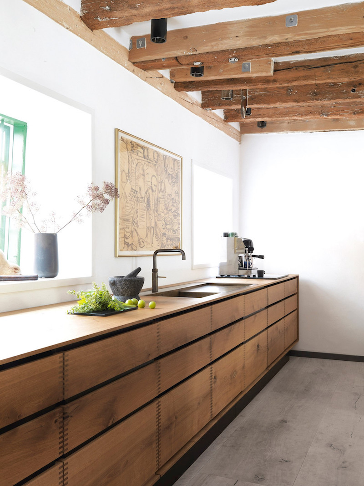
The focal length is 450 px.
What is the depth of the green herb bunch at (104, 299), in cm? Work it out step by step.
Edge pixels: (71, 306), (135, 306)
Physical size ≈ 30.2 cm
Size in pixels = 135 − 71 = 64 px
Distance = focal length × physical size / size in pixels = 450 × 30.2 / 64 = 212.3 cm
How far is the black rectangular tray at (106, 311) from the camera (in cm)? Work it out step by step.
Edge pixels: (71, 314), (137, 306)
Physical size ≈ 30.6 cm
Size in pixels = √((137 − 71)² + (314 − 306)²) = 66 px
Distance = focal length × physical size / size in pixels = 450 × 30.6 / 66 = 208.6 cm
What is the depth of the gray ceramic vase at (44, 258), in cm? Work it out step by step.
Edge pixels: (46, 232), (46, 278)
Physical size ≈ 25.6 cm
Size in pixels = 278 − 232 = 46 px
Distance = focal length × physical size / size in pixels = 450 × 25.6 / 46 = 250.4 cm
